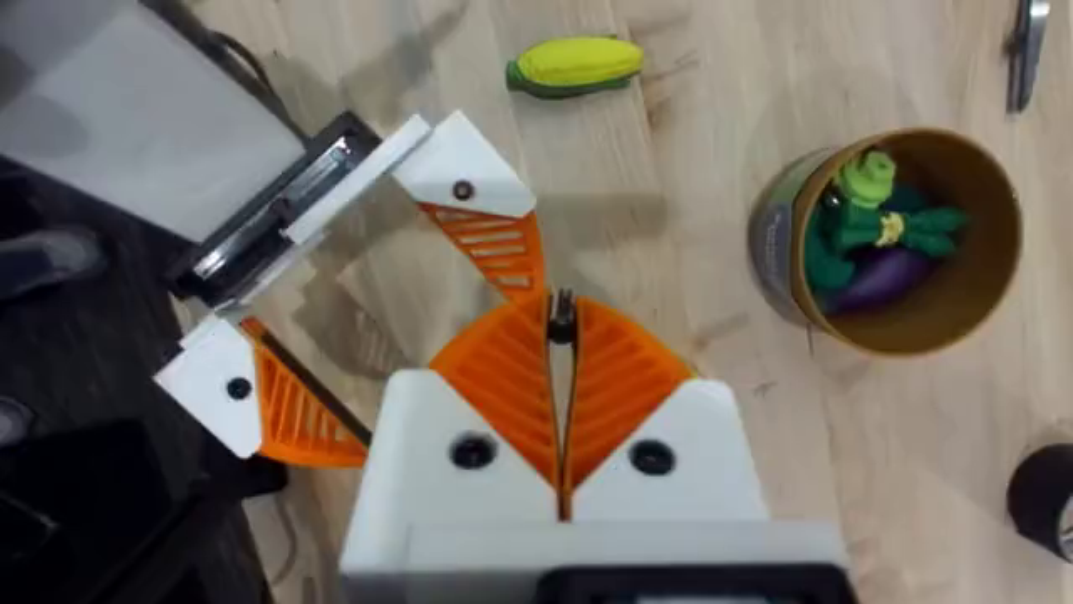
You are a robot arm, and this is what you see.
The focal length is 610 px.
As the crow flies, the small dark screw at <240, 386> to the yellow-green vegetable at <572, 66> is 27.5cm.
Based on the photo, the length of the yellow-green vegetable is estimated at 9.1cm.
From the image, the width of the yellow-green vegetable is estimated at 3.5cm.
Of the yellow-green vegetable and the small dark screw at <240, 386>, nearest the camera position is the small dark screw.
